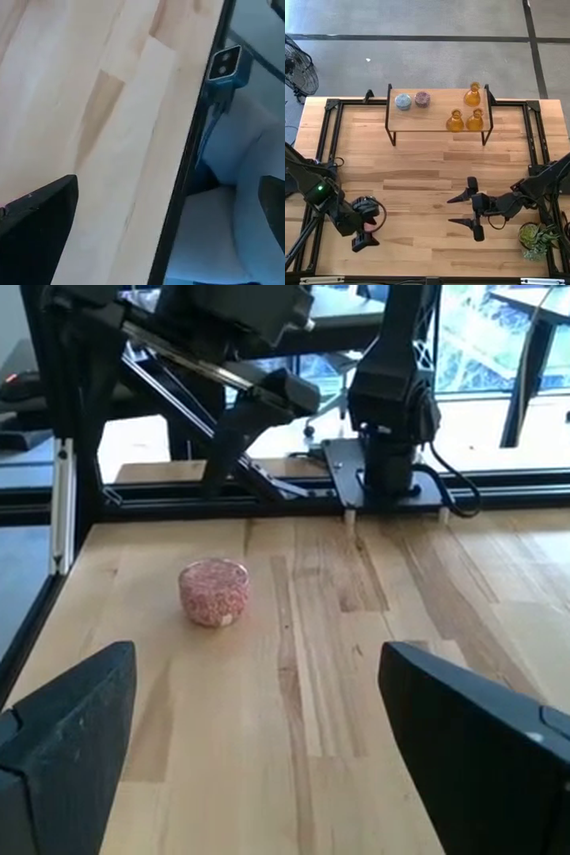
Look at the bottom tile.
> How much further along its pointing direction must the tool tip go to reach the level of the pink holder at (215, 591)? Tell me briefly.
Something like 31.1 cm.
> From the jaws, how far left or right is the pink holder at (215, 591)? Answer in a sentence.
It comes to 1.4 cm left.
